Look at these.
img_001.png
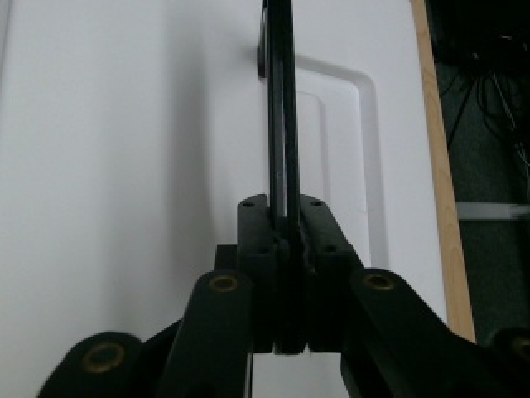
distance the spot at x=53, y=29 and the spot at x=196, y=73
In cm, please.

10.1 cm

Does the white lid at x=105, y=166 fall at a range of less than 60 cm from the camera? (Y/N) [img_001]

Y

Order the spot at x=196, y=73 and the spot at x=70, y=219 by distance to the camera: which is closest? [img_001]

the spot at x=70, y=219

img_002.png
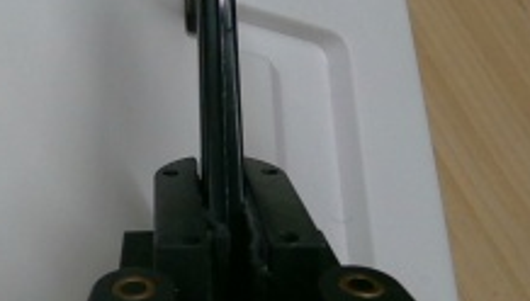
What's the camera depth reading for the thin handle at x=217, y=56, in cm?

9.6 cm

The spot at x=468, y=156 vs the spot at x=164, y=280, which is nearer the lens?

the spot at x=164, y=280

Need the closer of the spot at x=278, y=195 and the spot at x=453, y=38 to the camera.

the spot at x=278, y=195

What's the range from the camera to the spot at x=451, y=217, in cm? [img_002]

29.1 cm

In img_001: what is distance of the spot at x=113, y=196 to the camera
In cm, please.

23.3 cm

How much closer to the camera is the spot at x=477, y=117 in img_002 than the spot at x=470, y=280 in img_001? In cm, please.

109.1 cm

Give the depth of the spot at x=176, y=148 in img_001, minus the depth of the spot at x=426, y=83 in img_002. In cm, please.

-5.9 cm

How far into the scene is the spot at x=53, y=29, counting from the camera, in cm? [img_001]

24.0 cm

